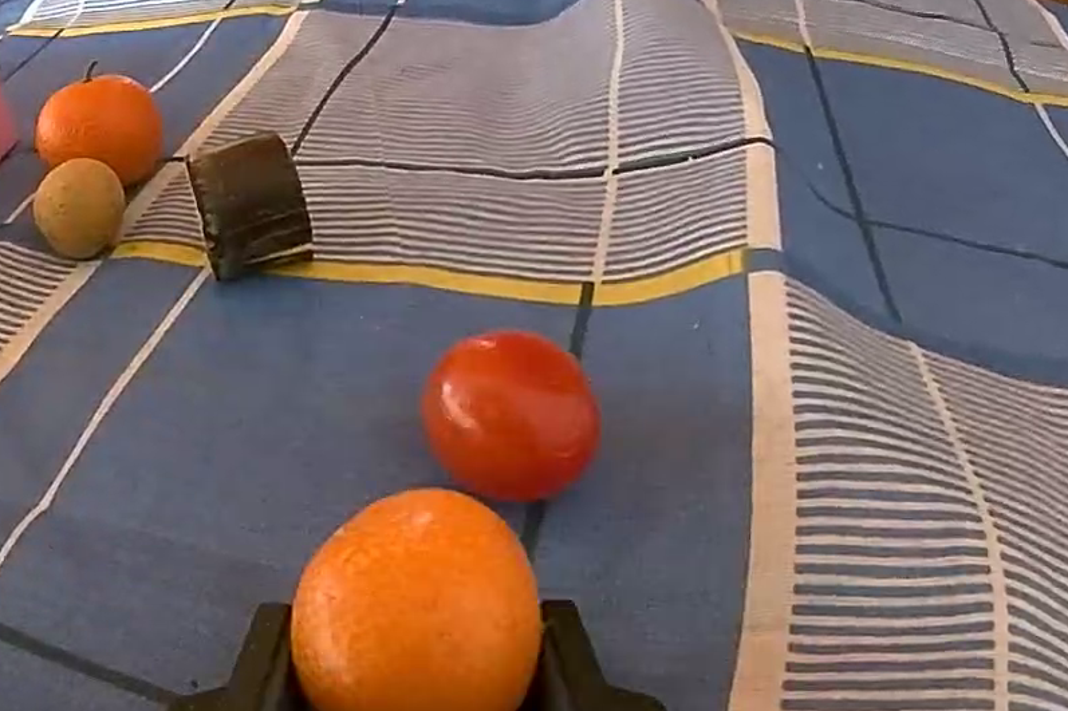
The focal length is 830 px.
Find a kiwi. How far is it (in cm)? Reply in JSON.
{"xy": [78, 204], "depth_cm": 19.9}
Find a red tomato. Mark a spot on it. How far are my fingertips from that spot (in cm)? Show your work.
Where the fingertips would meet: at (418, 633), depth ≈ 12.9 cm
Red tomato: at (509, 411), depth ≈ 13.0 cm
Ahead = object depth - fingertip depth = 13.0 - 12.9 = 0.1 cm
Right of the fingertips ≈ 1.4 cm
Down from the fingertips ≈ -3.6 cm
Total distance = sqrt(ahead^2 + right^2 + down^2) = sqrt(0.1^2 + 1.4^2 + (-3.6)^2) = 3.9 cm
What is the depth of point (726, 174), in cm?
17.7
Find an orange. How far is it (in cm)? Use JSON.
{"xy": [416, 624], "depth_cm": 9.6}
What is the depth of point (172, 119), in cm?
26.1
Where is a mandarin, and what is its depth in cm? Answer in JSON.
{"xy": [99, 127], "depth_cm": 21.2}
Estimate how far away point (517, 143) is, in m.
0.225
